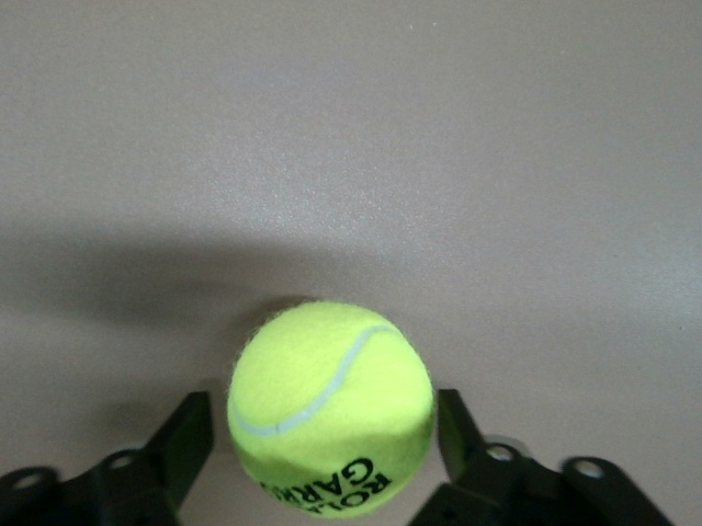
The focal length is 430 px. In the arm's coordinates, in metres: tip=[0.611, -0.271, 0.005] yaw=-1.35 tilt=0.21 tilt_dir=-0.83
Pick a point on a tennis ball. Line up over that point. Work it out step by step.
Tennis ball: pixel (330, 404)
Spot straight below the gripper: (325, 419)
Error right in the image ≈ -0.004 m
Error up in the image ≈ 0.020 m
Image right, in the arm's axes = (cos(yaw), sin(yaw)) = (cos(-1.35), sin(-1.35)) = (0.219, -0.976)
Image up, in the arm's axes = (-sin(yaw), cos(yaw)) = (0.976, 0.219)
Move = error right × image right + error up × image up = -0.004 × (0.219, -0.976) + 0.020 × (0.976, 0.219) = (0.019, 0.008) m
New position = tip + move = (0.611, -0.271) + (0.019, 0.008) = (0.630, -0.263) m
Length of the move = √(0.019² + 0.008²) = 0.021 m
Lined up before moving (within 0.02 m)? 0.021 ≥ 0.02, so no
